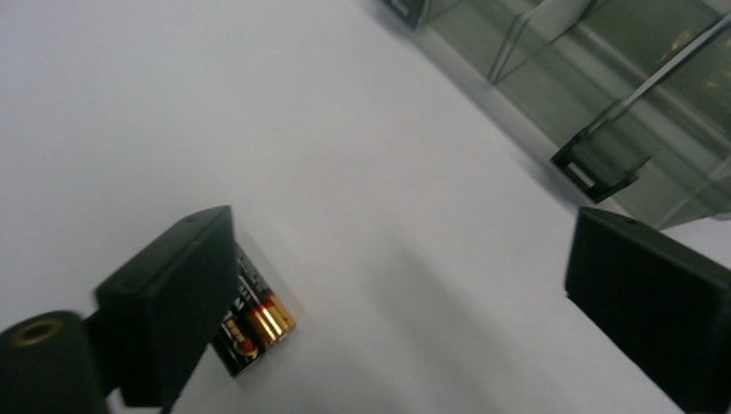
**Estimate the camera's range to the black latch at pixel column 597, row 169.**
143 mm.

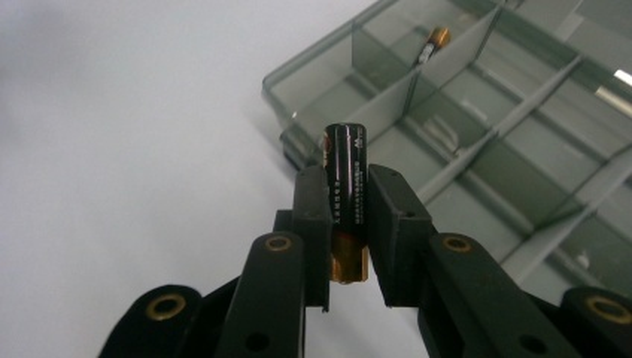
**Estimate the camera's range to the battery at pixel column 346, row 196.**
98 mm.

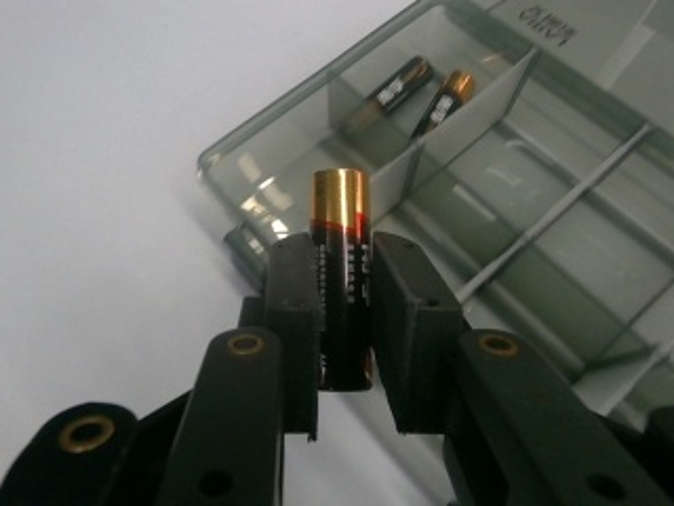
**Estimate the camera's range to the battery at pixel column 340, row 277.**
101 mm.

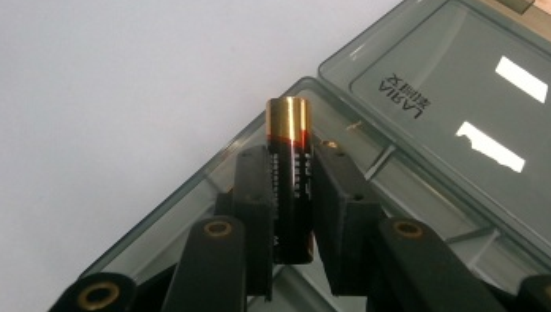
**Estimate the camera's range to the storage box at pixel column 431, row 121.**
183 mm.

